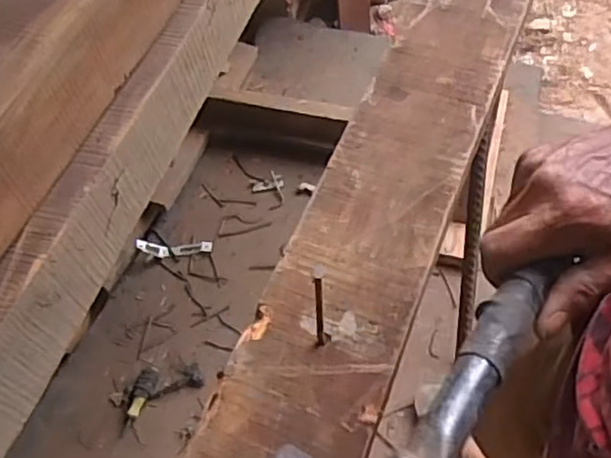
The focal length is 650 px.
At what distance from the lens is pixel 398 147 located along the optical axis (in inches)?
21.58

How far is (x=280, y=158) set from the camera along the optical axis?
1.593 meters

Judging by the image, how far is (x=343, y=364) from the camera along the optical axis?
45.4 cm

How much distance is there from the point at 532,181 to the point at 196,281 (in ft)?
3.666

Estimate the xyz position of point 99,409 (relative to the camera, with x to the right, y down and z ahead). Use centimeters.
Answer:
(-39.2, 34.4, 123.7)

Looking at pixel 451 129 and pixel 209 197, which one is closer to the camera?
pixel 451 129

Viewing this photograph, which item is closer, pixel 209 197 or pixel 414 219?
pixel 414 219

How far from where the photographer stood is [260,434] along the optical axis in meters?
0.430

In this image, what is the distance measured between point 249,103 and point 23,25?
3.400 ft

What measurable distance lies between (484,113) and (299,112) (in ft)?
3.190

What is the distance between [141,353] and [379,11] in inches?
46.86

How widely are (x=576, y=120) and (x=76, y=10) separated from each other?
143.3 centimetres

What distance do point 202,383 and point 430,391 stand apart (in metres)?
0.440

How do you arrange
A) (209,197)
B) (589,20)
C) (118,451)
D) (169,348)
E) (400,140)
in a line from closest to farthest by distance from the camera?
(400,140)
(118,451)
(169,348)
(209,197)
(589,20)

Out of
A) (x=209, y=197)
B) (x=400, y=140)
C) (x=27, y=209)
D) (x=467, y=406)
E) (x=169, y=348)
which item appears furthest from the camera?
(x=209, y=197)

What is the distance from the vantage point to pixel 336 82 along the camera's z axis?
66.07 inches

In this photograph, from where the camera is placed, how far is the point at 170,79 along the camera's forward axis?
0.568 m

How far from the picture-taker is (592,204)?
33.5 cm

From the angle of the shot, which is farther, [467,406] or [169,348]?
[169,348]

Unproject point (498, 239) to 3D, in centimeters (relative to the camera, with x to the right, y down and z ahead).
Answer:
(10.3, 0.5, 35.0)

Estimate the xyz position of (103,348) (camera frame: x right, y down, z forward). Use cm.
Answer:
(-40.6, 24.2, 131.2)

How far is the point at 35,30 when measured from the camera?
478mm

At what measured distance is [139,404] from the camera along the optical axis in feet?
4.096
